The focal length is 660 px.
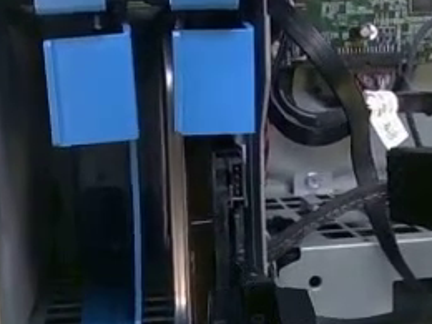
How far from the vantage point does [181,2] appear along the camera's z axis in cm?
15.6

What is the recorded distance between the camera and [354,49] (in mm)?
304

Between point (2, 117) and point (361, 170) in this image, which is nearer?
point (2, 117)

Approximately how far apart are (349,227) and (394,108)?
5.0 cm

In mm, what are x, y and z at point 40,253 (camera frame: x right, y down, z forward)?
(-65, 34, 247)

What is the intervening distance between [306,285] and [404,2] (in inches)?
5.87

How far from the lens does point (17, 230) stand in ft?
0.643

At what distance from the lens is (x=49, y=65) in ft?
0.507

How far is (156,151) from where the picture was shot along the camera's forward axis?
180mm

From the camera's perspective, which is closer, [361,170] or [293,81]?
[361,170]

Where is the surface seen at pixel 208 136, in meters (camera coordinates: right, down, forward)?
(-0.002, -0.007, 0.169)

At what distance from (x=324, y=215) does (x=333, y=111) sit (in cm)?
7.2

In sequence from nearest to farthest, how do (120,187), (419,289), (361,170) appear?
(361,170) < (419,289) < (120,187)

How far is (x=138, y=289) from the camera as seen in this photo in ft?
0.675

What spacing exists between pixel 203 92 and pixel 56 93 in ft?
0.116

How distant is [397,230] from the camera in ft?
0.801

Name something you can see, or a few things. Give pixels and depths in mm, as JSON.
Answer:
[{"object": "disk", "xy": [208, 206], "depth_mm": 173}]

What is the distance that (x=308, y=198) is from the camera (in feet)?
1.027
